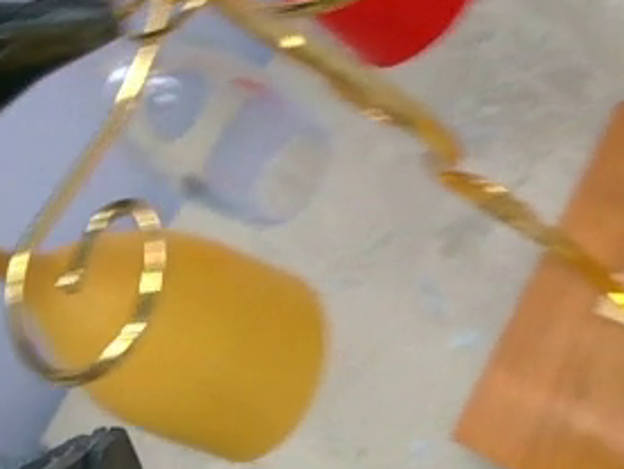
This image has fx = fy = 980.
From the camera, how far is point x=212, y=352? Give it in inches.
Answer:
14.2 in
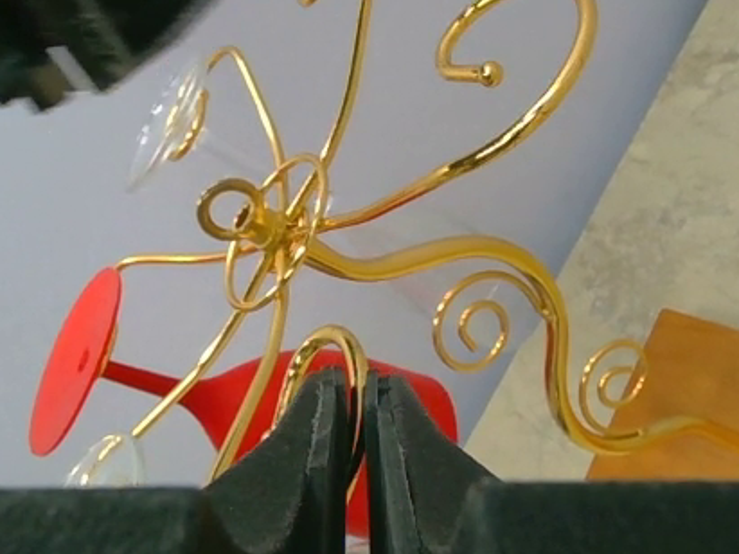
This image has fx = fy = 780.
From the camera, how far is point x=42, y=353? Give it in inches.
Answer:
20.2 in
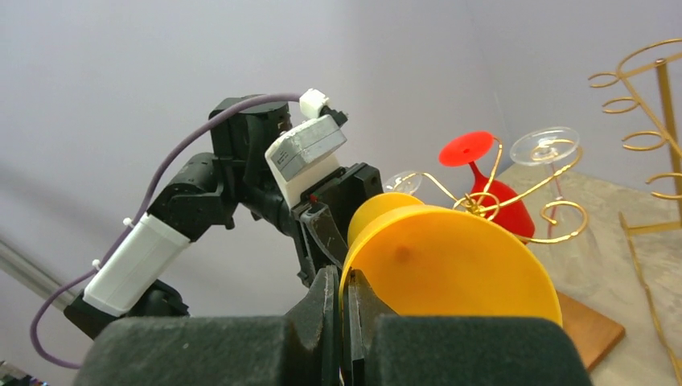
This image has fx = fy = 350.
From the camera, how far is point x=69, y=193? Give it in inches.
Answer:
25.7 in
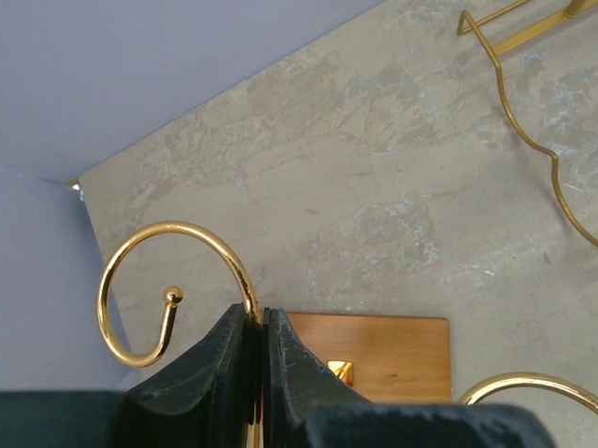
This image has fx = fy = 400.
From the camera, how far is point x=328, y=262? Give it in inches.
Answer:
17.3 in
